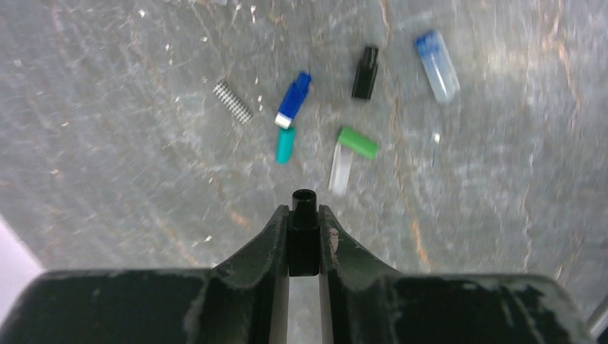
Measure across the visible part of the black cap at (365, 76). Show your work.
Actual size ≈ 3.3 cm
Endpoints: (360, 98), (372, 46)
Apparent size = √((372 - 360)² + (98 - 46)²) = 53 px
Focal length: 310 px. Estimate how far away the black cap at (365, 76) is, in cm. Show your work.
Distance from the camera = focal length × actual size / apparent size = 310 × 3.3 / 53 = 19.3 cm
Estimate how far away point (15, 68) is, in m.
0.272
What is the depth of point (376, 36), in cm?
19.2
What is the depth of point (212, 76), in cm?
23.2
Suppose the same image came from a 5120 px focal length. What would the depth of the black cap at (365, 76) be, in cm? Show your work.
Distance from the camera = focal length × actual size / apparent size = 5120 × 3.3 / 53 = 318.8 cm
